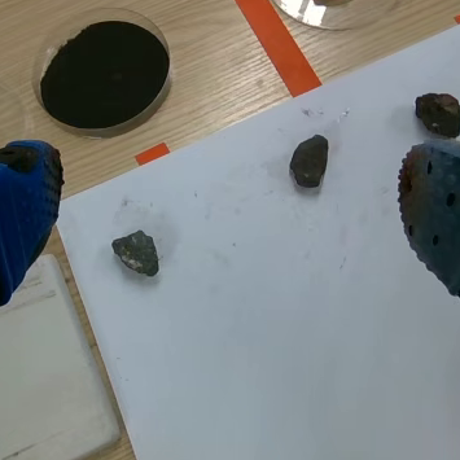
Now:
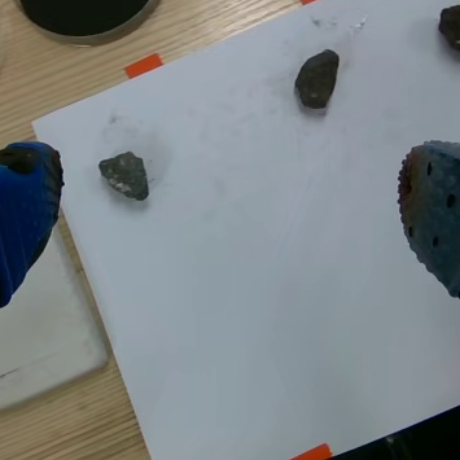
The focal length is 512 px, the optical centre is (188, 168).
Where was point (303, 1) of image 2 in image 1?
[293, 94]
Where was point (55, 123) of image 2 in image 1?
[72, 207]
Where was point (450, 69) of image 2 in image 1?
hidden
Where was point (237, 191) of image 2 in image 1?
[241, 265]
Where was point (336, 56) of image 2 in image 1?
[325, 140]
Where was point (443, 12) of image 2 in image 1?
[418, 99]
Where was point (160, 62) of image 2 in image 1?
[167, 150]
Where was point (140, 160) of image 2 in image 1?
[150, 238]
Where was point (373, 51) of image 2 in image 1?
[359, 135]
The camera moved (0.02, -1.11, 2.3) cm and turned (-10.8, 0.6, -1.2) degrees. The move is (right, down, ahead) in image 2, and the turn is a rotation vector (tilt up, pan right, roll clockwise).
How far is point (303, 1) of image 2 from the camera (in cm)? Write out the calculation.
In image 1: (293, 94)
Lens distortion: small
With the camera's turn undone = (293, 94) rotated by (10.8, -0.6, 1.2) degrees = (295, -6)
Shift in x = 295 - 303 = -8 px, too small to triangulate
Depth by eye ≈ 27.3 cm
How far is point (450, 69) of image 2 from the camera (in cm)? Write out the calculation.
In image 1: hidden, so can't triangulate
Depth by eye ≈ 26.0 cm
